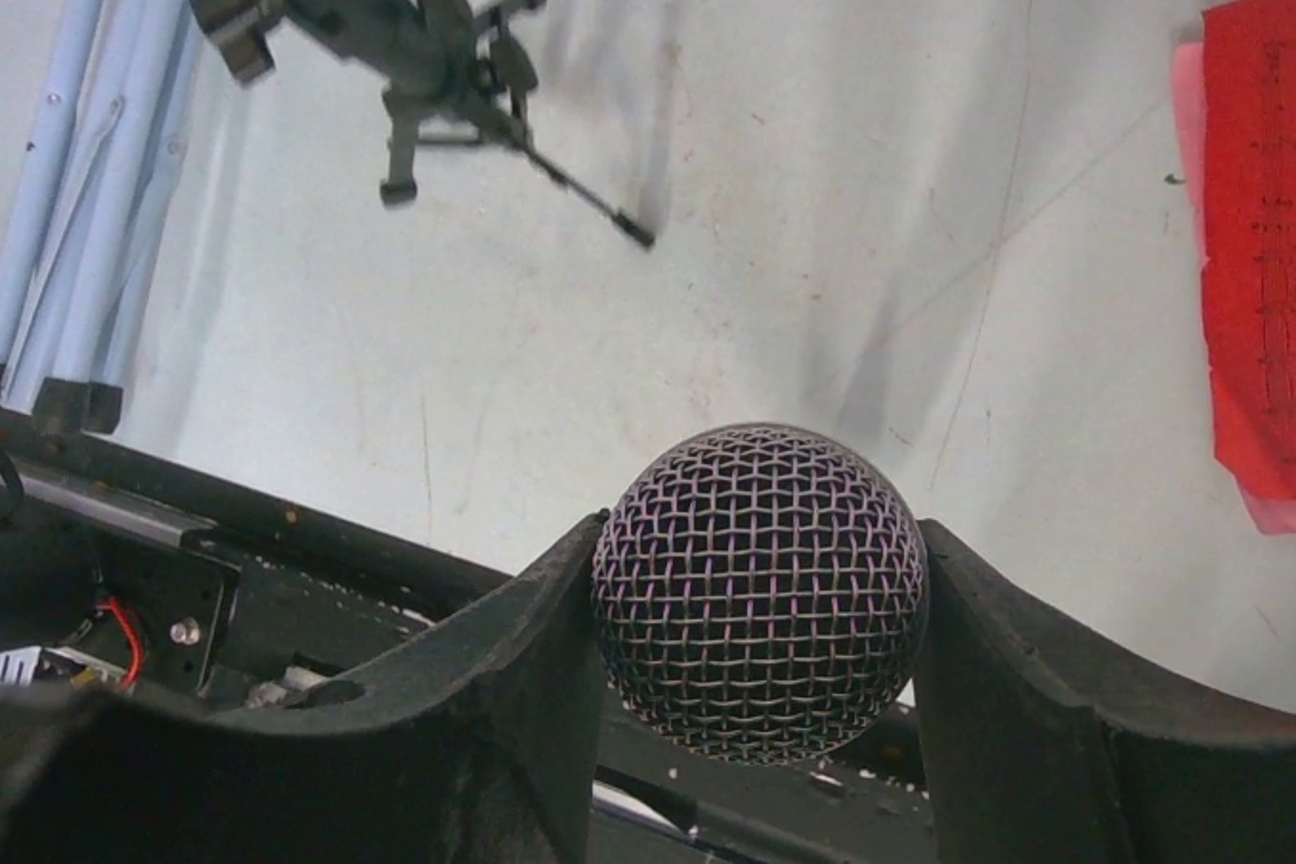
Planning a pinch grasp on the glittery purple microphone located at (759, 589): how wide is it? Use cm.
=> 4.9 cm
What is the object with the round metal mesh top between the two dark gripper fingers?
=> A microphone
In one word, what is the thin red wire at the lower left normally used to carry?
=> Electricity
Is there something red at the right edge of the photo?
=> Yes, there is a red item at the right edge.
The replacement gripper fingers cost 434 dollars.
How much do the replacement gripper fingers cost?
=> 434 dollars
